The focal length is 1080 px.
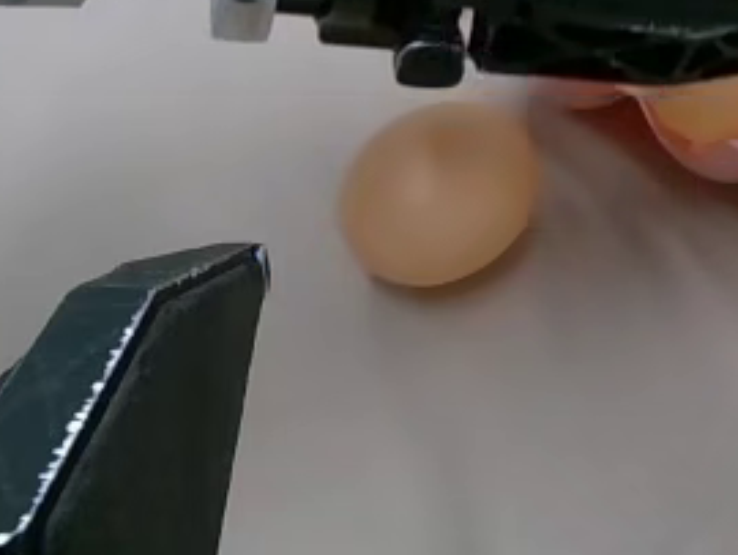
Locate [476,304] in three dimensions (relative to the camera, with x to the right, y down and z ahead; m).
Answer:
(0.026, 0.006, 0.255)

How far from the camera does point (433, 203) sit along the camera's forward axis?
0.241 m

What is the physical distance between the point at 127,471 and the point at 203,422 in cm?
1.6

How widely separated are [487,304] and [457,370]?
19 mm

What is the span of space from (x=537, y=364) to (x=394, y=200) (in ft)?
0.161

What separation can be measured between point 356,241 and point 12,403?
0.607 ft

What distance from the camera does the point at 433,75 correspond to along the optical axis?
0.202 meters

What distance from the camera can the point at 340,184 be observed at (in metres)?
0.280

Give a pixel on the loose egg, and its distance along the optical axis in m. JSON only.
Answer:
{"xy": [441, 192], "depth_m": 0.241}

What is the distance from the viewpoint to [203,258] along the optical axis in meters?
0.094

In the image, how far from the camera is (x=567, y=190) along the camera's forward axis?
0.273 m

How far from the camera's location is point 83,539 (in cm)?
6.4

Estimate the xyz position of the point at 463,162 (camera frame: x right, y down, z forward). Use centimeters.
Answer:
(2.1, -2.6, 24.1)

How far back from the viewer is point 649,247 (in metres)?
0.260

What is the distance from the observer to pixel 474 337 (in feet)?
0.819
